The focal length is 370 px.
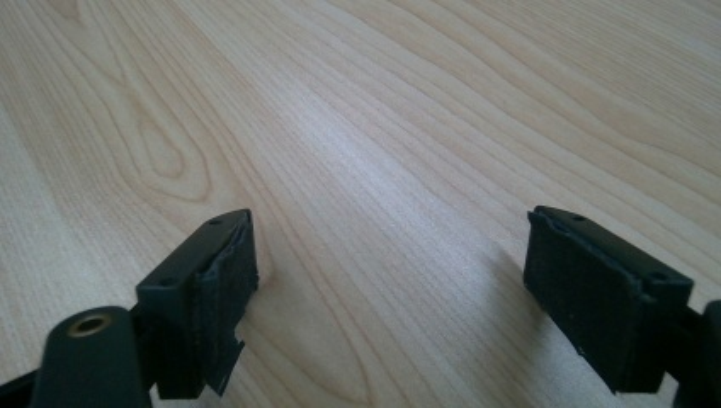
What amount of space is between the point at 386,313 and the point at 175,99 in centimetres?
11.0

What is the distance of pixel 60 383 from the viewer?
4.5 centimetres

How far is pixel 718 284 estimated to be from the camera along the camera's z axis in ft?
0.35

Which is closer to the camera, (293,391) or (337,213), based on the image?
(293,391)

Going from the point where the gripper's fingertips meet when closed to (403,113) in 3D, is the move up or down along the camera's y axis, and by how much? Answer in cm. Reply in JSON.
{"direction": "up", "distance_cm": 4.0}

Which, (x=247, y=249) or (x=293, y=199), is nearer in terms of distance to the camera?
(x=247, y=249)

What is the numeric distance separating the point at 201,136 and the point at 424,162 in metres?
0.08

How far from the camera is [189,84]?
0.467ft

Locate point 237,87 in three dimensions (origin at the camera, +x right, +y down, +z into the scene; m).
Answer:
(-0.047, -0.045, 0.142)

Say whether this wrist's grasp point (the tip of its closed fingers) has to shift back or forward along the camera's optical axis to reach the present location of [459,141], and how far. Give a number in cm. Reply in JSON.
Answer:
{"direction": "forward", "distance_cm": 2.1}

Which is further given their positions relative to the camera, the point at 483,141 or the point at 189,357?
the point at 483,141

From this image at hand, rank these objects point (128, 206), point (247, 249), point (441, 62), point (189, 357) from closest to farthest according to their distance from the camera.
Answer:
point (189, 357) → point (247, 249) → point (128, 206) → point (441, 62)

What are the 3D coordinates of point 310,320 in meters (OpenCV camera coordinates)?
(-0.014, 0.033, 0.104)

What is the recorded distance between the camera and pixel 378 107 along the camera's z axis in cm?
13.7

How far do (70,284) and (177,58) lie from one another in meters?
0.09

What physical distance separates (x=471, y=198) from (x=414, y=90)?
0.159 ft

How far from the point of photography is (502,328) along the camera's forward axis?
0.340ft

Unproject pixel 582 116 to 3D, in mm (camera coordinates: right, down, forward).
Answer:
(82, -32, 136)

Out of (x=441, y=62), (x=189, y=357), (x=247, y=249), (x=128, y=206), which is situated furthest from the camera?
(x=441, y=62)

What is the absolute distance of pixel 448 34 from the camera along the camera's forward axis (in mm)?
158

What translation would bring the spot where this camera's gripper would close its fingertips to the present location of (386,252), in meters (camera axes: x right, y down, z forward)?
(-0.001, 0.008, 0.002)

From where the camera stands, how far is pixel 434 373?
0.10m

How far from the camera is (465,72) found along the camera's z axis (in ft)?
0.48

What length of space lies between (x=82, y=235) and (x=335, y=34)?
12.0 cm

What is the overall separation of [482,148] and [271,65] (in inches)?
3.50

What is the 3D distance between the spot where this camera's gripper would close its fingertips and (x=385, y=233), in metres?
0.005

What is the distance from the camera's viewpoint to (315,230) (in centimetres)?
11.7
